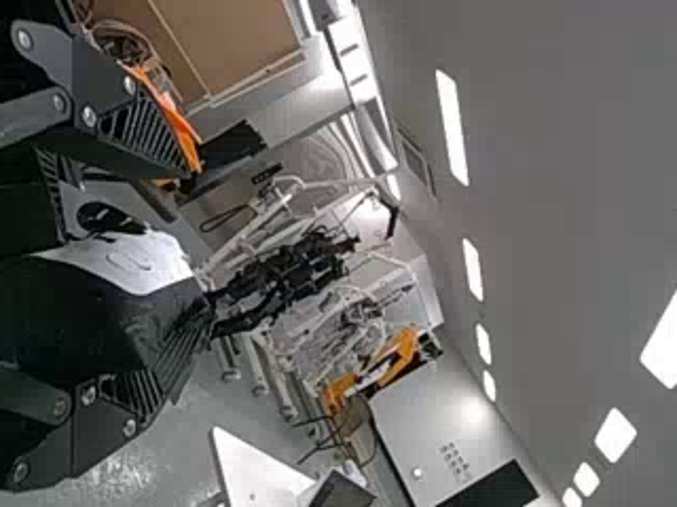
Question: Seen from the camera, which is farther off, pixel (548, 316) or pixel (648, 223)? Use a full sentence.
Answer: Seen from the camera, of pixel (548, 316) and pixel (648, 223) the further one is pixel (548, 316).

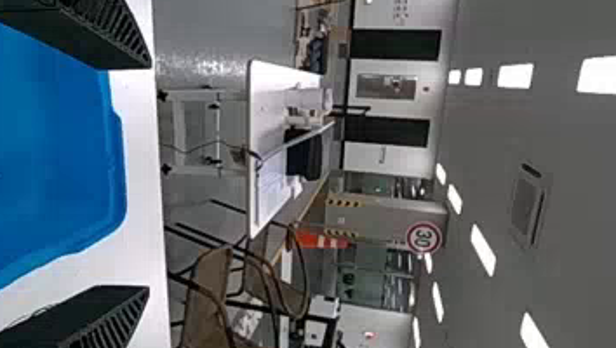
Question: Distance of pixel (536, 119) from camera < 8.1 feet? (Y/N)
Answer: N

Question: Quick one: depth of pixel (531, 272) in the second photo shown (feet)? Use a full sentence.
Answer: Looking through the camera, pixel (531, 272) in the second photo shown is about 12.9 feet away.

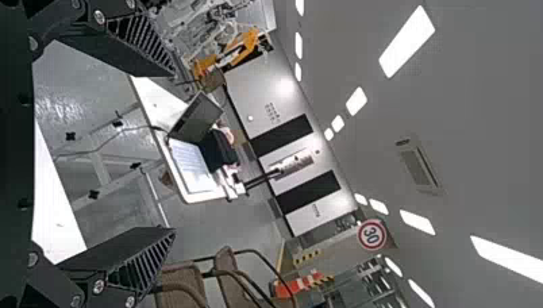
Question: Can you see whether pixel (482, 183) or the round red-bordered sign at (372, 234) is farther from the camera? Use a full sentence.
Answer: Of pixel (482, 183) and the round red-bordered sign at (372, 234), the one sitting further away is the round red-bordered sign at (372, 234).

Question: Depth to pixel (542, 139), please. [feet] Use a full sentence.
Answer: In this image, the depth of pixel (542, 139) is roughly 6.6 feet.

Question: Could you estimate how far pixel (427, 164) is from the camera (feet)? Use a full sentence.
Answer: Relative to the camera, pixel (427, 164) sits at a depth of 12.6 feet.

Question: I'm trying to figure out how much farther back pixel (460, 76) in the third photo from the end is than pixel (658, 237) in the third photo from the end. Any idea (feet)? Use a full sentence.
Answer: How much farther pixel (460, 76) in the third photo from the end is than pixel (658, 237) in the third photo from the end from the camera: 4.0 feet.

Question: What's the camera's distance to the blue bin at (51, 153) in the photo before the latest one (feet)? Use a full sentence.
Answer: Relative to the camera, the blue bin at (51, 153) in the photo before the latest one sits at a depth of 1.2 feet.

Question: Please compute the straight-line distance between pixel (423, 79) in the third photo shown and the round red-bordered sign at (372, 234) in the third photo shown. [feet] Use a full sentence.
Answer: The distance separating pixel (423, 79) in the third photo shown and the round red-bordered sign at (372, 234) in the third photo shown is roughly 8.7 feet.

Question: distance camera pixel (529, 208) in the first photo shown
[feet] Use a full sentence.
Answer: Seen from the camera, pixel (529, 208) in the first photo shown lies at a depth of 12.6 feet.

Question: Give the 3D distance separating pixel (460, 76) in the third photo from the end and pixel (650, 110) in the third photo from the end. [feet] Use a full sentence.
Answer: The direct distance between pixel (460, 76) in the third photo from the end and pixel (650, 110) in the third photo from the end works out to 6.0 feet.

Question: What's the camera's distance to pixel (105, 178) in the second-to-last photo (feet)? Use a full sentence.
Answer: By my estimate, pixel (105, 178) in the second-to-last photo is 1.3 feet from the camera.

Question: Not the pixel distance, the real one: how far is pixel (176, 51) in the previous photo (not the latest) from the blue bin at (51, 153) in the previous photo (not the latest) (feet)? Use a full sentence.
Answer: The distance of pixel (176, 51) in the previous photo (not the latest) from the blue bin at (51, 153) in the previous photo (not the latest) is about 6.2 feet.

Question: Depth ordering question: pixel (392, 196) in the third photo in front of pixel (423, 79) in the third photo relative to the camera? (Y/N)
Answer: N

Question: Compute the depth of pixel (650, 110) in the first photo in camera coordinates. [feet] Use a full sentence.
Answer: The camera's distance to pixel (650, 110) in the first photo comes out to 7.1 feet.

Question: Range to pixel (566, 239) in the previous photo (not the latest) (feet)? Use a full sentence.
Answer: The distance between the lens and pixel (566, 239) in the previous photo (not the latest) is 11.0 feet.

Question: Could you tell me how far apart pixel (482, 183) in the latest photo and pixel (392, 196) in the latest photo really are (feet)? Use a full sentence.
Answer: The actual distance between pixel (482, 183) in the latest photo and pixel (392, 196) in the latest photo is close to 10.6 feet.

